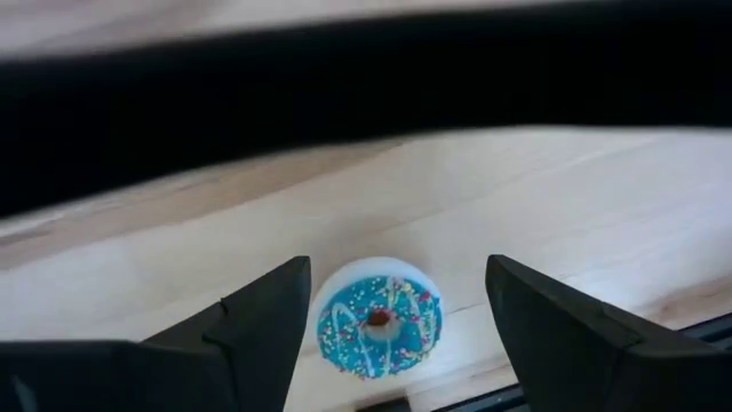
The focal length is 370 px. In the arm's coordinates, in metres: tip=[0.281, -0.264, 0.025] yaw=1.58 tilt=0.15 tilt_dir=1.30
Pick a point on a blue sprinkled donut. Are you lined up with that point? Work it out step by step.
Blue sprinkled donut: at (380, 326)
Spot straight below the gripper: (387, 238)
Error right in the image ≈ -0.005 m
Error up in the image ≈ -0.026 m
Image right, in the arm's axes = (cos(yaw), sin(yaw)) = (cos(1.58), sin(1.58)) = (-0.009, 1.000)
Image up, in the arm's axes = (-sin(yaw), cos(yaw)) = (-1.000, -0.009)
Move = error right * image right + error up * image up = -0.005 * (-0.009, 1.000) + (-0.026) * (-1.000, -0.009) = (0.026, -0.005) m
Target = tip + move = (0.281, -0.264) + (0.026, -0.005) = (0.307, -0.269) m
Distance to move = sqrt(0.026^2 + (-0.005)^2) = 0.026 m
Lined up (within 0.02 m)? 0.026 >= 0.02, so no
